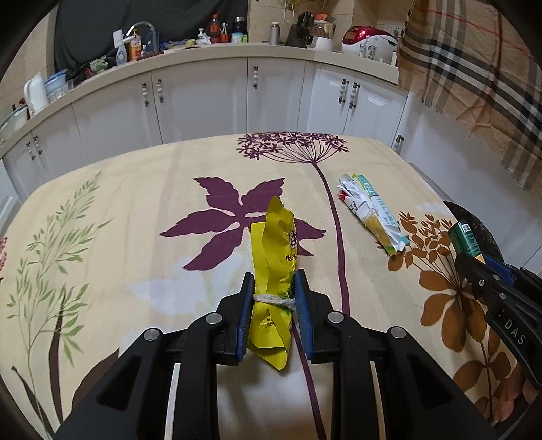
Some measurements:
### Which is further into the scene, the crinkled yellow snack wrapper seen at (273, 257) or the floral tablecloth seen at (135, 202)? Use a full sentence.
Comparing the crinkled yellow snack wrapper seen at (273, 257) with the floral tablecloth seen at (135, 202), the object at greater depth is the floral tablecloth.

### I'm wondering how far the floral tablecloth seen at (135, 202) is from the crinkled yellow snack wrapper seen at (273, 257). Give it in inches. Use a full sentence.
The actual distance between the crinkled yellow snack wrapper seen at (273, 257) and the floral tablecloth seen at (135, 202) is close to 6.7 inches.

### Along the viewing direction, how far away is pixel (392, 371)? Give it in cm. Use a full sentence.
The distance from the camera to pixel (392, 371) is 4.8 centimeters.

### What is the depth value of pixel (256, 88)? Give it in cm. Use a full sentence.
The distance between the lens and pixel (256, 88) is 82.9 centimeters.

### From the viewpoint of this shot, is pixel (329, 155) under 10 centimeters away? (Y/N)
N

